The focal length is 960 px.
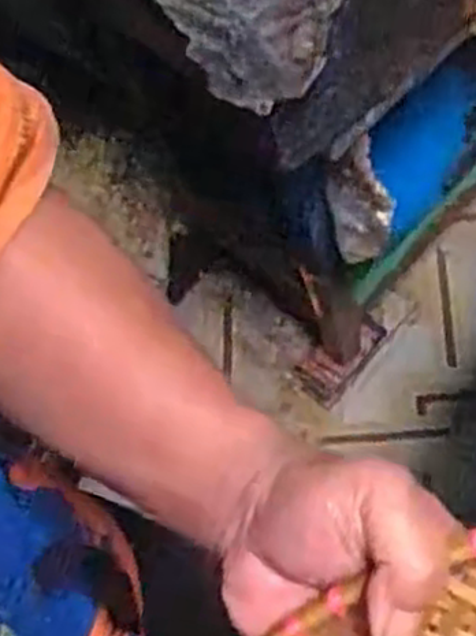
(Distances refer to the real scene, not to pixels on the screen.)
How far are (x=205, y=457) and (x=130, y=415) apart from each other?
0.111 feet

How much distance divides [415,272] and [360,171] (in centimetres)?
57.3

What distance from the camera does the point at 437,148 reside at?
3.541ft

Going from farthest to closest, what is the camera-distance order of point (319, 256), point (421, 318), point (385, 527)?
1. point (421, 318)
2. point (319, 256)
3. point (385, 527)

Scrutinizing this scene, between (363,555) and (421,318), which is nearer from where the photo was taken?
(363,555)

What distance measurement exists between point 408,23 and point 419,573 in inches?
20.18

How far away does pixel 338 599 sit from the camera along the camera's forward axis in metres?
0.341

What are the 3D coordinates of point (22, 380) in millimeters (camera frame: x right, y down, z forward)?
(-85, 24, 396)

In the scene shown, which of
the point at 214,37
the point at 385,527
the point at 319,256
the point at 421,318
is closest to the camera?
the point at 385,527

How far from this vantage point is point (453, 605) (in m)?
0.352

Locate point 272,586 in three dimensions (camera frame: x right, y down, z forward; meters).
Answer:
(0.013, 0.097, 0.362)

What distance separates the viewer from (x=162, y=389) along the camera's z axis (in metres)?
0.388

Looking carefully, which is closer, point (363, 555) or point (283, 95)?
point (363, 555)

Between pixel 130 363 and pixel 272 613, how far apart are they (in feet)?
0.356

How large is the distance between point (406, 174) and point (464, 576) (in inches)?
31.63

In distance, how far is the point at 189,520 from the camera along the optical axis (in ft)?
1.272

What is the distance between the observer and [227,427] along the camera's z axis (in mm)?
384

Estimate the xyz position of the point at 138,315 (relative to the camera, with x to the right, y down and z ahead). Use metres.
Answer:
(-0.040, -0.002, 0.399)

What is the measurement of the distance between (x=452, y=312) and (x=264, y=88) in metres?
0.870

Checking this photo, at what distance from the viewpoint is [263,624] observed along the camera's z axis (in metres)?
0.363

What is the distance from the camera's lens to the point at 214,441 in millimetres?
382

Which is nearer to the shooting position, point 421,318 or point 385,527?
point 385,527

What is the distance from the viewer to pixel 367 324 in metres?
1.355
